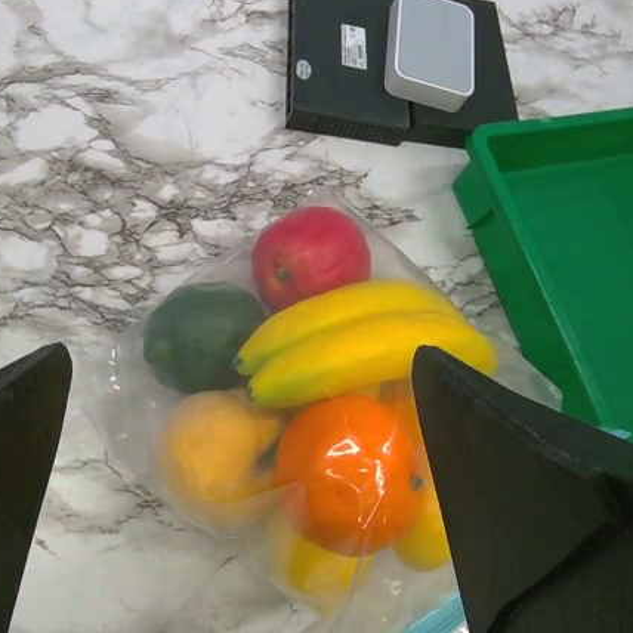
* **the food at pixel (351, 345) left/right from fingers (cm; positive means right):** 4.8
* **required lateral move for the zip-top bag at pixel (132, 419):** left
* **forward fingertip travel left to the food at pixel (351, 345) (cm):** 7.9
